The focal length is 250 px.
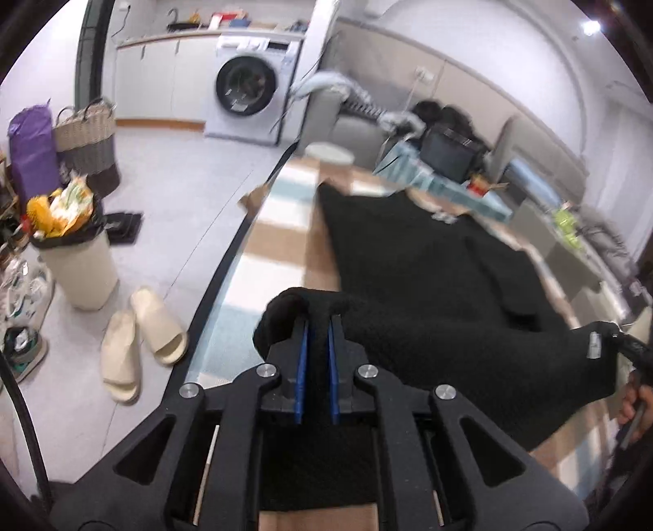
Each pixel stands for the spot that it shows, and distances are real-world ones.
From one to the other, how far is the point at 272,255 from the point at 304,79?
183.5cm

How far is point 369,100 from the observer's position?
6.004ft

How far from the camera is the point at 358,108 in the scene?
181.1 cm

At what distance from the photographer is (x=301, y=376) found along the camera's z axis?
7.5cm

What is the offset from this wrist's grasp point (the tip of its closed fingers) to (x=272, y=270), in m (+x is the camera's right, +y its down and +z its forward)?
(-0.051, -0.016, 0.161)

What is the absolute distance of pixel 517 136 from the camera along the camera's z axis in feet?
7.73

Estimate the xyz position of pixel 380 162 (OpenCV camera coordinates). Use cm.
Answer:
(49.5, -70.9, 181.2)

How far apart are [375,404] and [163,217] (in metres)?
1.36

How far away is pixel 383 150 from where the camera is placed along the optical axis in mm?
1780

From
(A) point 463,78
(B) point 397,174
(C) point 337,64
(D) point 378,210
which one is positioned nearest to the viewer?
(D) point 378,210

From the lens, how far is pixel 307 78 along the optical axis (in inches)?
60.76

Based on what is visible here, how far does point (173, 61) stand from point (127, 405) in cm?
287.6

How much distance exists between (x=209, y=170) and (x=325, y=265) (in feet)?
5.26

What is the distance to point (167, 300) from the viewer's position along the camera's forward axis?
80.3 centimetres

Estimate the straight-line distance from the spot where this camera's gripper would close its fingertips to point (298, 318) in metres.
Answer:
0.02

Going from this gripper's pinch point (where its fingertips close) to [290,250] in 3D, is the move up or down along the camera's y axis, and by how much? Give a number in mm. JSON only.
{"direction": "up", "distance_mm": 39}

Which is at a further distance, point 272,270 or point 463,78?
point 463,78

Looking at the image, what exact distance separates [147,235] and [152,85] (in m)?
2.19

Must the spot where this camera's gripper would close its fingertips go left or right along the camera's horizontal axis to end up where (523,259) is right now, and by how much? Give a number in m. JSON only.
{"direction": "right", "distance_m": 0.435}

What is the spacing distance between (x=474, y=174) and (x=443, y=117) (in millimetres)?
1400

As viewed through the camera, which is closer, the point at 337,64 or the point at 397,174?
the point at 397,174

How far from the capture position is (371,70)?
89.49 inches

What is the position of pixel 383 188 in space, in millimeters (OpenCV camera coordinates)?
(154, -151, 549)

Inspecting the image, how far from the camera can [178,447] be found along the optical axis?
0.04 meters

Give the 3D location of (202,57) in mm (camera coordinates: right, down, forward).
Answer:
(-1105, -1900, 1676)

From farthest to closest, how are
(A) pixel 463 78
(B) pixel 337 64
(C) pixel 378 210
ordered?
(A) pixel 463 78
(B) pixel 337 64
(C) pixel 378 210

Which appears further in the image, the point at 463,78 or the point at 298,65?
the point at 463,78
